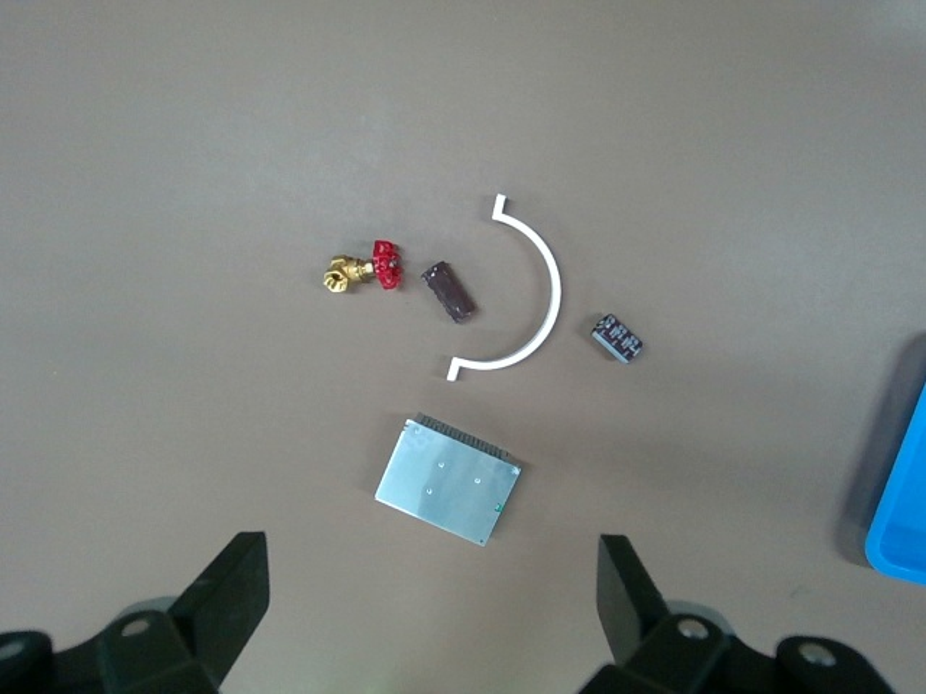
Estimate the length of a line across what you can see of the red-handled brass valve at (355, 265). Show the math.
Real span ≈ 7.4 cm
Edges: (329, 267), (400, 263)
Apparent span = √((400 - 329)² + (267 - 263)²) = 71 px
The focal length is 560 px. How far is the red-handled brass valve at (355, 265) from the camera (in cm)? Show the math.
Depth = focal length × real span / apparent span = 560 × 7.4 / 71 = 58.4 cm
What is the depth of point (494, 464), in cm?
58.8
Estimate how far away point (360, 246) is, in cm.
60.0
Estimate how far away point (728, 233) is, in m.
0.57
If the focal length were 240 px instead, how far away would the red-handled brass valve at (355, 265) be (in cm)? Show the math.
Depth = focal length × real span / apparent span = 240 × 7.4 / 71 = 25.0 cm
